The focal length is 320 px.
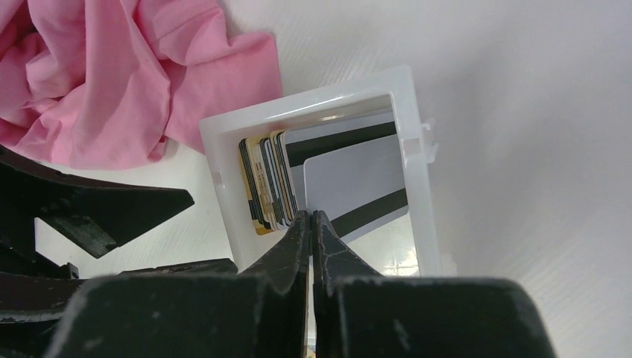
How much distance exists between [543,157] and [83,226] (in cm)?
28.8

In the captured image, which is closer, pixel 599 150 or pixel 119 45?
pixel 599 150

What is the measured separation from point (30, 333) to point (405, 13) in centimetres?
24.4

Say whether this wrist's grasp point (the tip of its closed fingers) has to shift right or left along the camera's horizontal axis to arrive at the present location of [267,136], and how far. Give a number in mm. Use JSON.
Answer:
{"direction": "left", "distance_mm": 25}

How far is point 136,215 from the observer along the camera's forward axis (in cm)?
22.4

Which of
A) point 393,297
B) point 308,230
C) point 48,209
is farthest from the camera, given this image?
point 48,209

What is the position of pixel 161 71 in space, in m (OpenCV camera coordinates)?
(-0.124, -0.088, 0.260)

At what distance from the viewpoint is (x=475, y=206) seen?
20.9 centimetres

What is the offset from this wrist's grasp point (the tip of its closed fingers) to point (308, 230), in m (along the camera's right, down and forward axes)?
(0.000, 0.001, -0.033)

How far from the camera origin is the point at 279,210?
7.50 inches

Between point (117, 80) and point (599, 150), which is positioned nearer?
point (599, 150)

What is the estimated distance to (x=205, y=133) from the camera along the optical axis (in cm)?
18.3

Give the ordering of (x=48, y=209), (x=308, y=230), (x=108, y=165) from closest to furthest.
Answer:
1. (x=308, y=230)
2. (x=48, y=209)
3. (x=108, y=165)

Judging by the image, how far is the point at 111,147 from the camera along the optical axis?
0.291m

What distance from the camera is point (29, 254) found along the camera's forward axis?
6.57 inches

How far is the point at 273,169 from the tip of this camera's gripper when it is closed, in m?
0.047

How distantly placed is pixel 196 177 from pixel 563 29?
0.285 meters

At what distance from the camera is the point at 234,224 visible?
19.0 cm

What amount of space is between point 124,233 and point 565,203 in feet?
0.935

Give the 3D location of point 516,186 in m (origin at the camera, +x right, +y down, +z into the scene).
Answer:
(0.124, 0.004, 0.197)

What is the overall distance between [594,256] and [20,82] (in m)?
0.445

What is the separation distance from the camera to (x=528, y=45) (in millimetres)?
179

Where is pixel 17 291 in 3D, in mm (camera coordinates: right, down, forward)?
(-108, 41, 116)

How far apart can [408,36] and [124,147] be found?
253 mm

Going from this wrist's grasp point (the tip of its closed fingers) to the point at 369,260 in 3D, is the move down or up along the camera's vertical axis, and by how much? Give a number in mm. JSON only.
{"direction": "down", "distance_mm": 45}

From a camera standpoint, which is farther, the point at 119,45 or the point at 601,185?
the point at 119,45

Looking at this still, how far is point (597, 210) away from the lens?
18.4 cm
